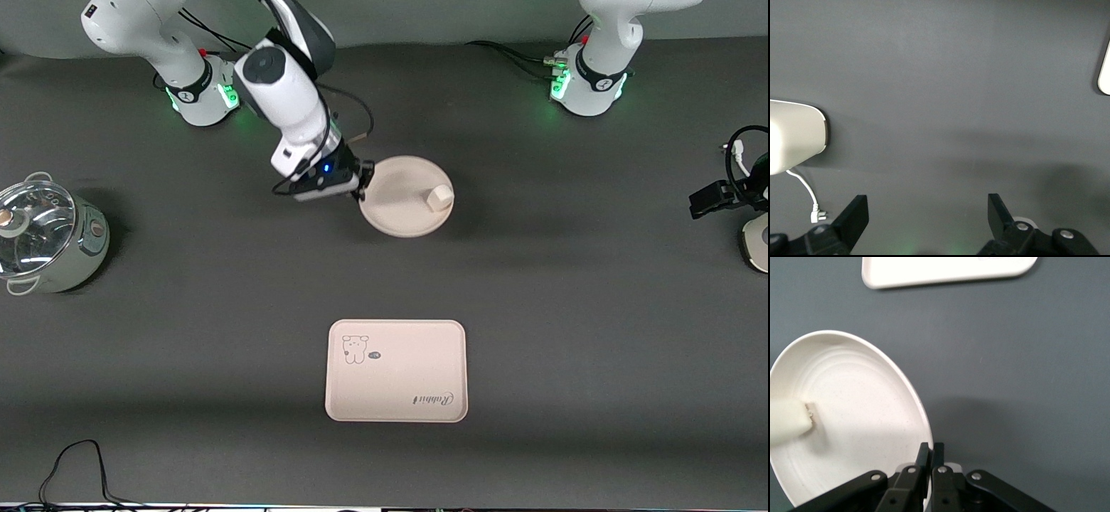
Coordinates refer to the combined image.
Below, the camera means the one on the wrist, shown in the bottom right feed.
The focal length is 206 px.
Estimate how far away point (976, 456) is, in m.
0.329
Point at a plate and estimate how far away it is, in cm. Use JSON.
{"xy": [860, 395], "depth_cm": 16.9}
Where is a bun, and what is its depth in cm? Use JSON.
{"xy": [789, 421], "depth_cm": 17.6}
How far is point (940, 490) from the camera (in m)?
0.096
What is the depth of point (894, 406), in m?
0.161
